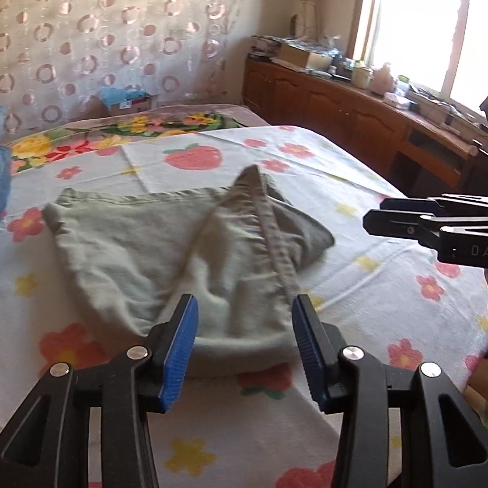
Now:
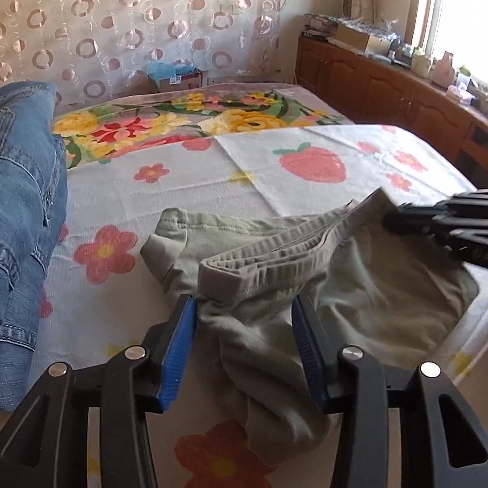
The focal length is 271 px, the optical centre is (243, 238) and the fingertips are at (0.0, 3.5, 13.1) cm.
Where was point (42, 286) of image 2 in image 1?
out of view
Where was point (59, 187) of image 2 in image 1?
[3, 181]
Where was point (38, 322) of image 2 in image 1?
out of view
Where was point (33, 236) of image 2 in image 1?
out of view
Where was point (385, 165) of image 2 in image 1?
[265, 154]
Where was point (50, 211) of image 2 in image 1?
out of view
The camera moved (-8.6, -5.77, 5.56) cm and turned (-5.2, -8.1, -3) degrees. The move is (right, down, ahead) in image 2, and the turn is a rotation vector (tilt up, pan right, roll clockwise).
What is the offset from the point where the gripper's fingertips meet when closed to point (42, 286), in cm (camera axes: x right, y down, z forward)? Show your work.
In image 1: out of view, so can't triangulate
Estimated depth: about 15.2 cm
Right of the camera: about -14.3 cm
Down from the camera: about 3.4 cm
From the fingertips = (right, down, depth) - fingertips = (-14.3, 3.4, 15.2) - (0.0, 3.5, 13.1) = (-14.3, -0.1, 2.1) cm
Would the fingertips close on that exact spot? no
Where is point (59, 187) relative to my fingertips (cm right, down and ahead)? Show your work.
In image 1: (3, 181)
Lens distortion: too large to triangulate
Estimated depth: about 19.1 cm
Right of the camera: about -15.8 cm
Down from the camera: about -4.4 cm
From the fingertips = (right, down, depth) - fingertips = (-15.8, -4.4, 19.1) - (0.0, 3.5, 13.1) = (-15.8, -7.9, 6.0) cm
Would the fingertips close on that exact spot? no
